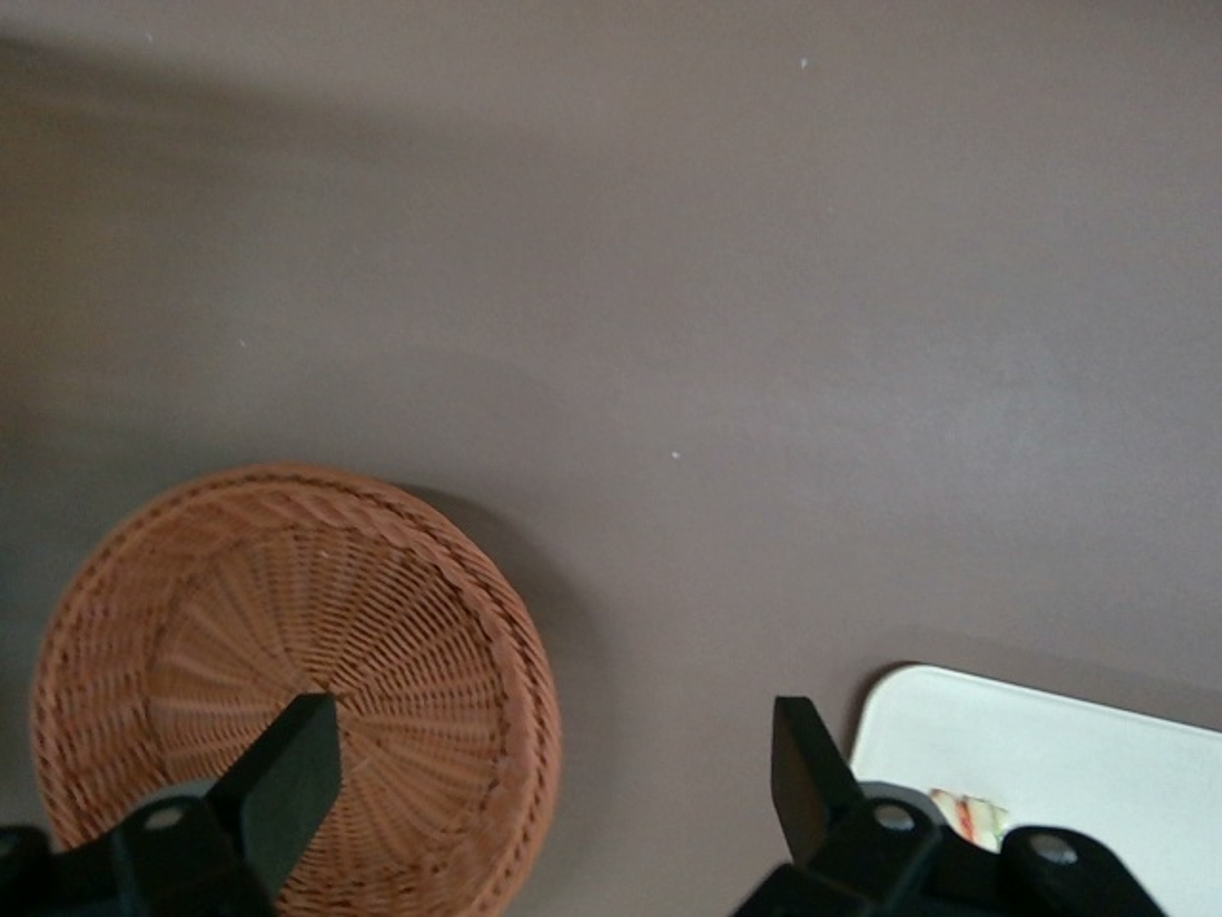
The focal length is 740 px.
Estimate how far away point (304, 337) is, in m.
0.439
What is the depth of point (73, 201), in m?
0.442
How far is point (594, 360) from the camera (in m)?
0.430
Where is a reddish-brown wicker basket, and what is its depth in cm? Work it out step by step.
Location: (264, 583)
Edge pixels: (58, 611), (557, 768)
Apparent size = √((557 − 58)² + (768 − 611)²) = 523 px
True size ≈ 28.3 cm
Distance from the camera = focal length × true size ÷ apparent size = 740 × 28.3 ÷ 523 = 40.0 cm
